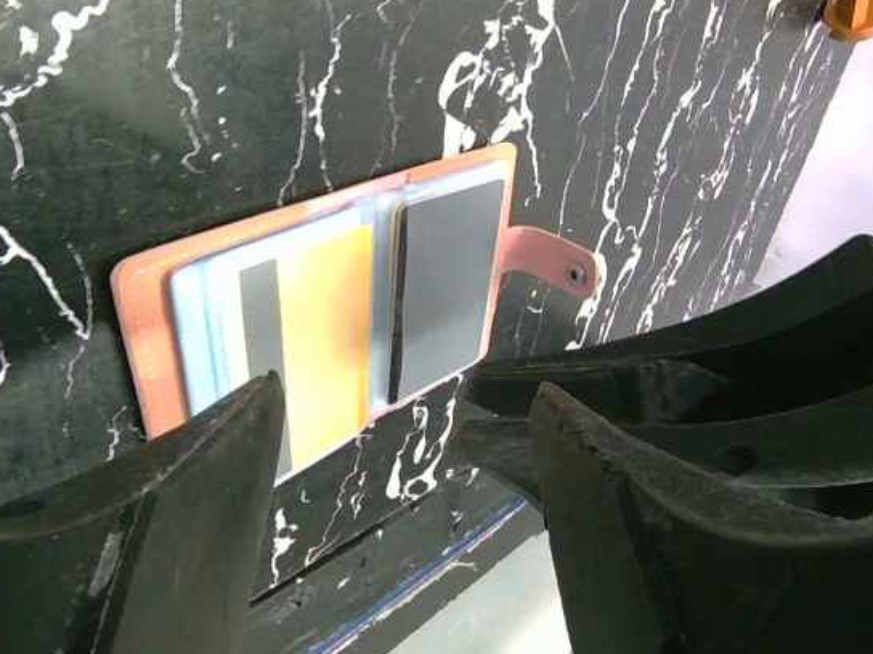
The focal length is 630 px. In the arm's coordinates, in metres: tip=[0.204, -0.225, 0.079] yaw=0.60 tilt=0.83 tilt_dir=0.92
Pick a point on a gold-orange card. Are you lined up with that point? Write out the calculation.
Gold-orange card: at (329, 326)
Where the gripper would land, going straight down: (268, 292)
Offset right in the image ≈ 0.020 m
Offset up in the image ≈ -0.024 m
Image right, in the arm's axes = (cos(yaw), sin(yaw)) = (cos(0.60), sin(0.60)) = (0.825, 0.565)
Image up, in the arm's axes = (-sin(yaw), cos(yaw)) = (-0.565, 0.825)
Move = offset right × image right + offset up × image up = 0.020 × (0.825, 0.565) + (-0.024) × (-0.565, 0.825) = (0.030, -0.008) m
New position = tip + move = (0.204, -0.225) + (0.030, -0.008) = (0.234, -0.233) m
Length of the move = √(0.030² + (-0.008)²) = 0.031 m
Lined up (within 0.02 m)? 0.031 ≥ 0.02, so no
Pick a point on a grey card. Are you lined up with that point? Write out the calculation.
Grey card: at (446, 282)
Where the gripper would land, going straight down: (268, 292)
Offset right in the image ≈ 0.076 m
Offset up in the image ≈ -0.033 m
Image right, in the arm's axes = (cos(yaw), sin(yaw)) = (cos(0.60), sin(0.60)) = (0.825, 0.565)
Image up, in the arm's axes = (-sin(yaw), cos(yaw)) = (-0.565, 0.825)
Move = offset right × image right + offset up × image up = 0.076 × (0.825, 0.565) + (-0.033) × (-0.565, 0.825) = (0.081, 0.016) m
New position = tip + move = (0.204, -0.225) + (0.081, 0.016) = (0.285, -0.209) m
Length of the move = √(0.081² + 0.016²) = 0.083 m
Lined up (within 0.02 m)? 0.083 ≥ 0.02, so no
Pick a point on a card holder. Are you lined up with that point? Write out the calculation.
Card holder: at (151, 334)
Where the gripper would land, going straight down: (268, 292)
Offset right in the image ≈ -0.034 m
Offset up in the image ≈ 0.002 m
Image right, in the arm's axes = (cos(yaw), sin(yaw)) = (cos(0.60), sin(0.60)) = (0.825, 0.565)
Image up, in the arm's axes = (-sin(yaw), cos(yaw)) = (-0.565, 0.825)
Move = offset right × image right + offset up × image up = -0.034 × (0.825, 0.565) + 0.002 × (-0.565, 0.825) = (-0.029, -0.018) m
New position = tip + move = (0.204, -0.225) + (-0.029, -0.018) = (0.175, -0.243) m
Length of the move = √((-0.029)² + (-0.018)²) = 0.034 m
Lined up (within 0.02 m)? 0.034 ≥ 0.02, so no
